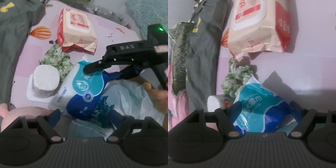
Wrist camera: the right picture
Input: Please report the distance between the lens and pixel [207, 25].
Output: That's 25.5 centimeters.
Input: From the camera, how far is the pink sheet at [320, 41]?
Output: Roughly 12.3 centimeters.
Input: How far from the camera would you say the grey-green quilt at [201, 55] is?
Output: It's 28.5 centimeters away.
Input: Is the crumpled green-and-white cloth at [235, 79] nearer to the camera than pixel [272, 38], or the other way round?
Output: It looks like pixel [272, 38] is nearer.
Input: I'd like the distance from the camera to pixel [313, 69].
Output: I'd say 13.4 centimeters.
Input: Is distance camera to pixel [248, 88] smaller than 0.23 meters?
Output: Yes
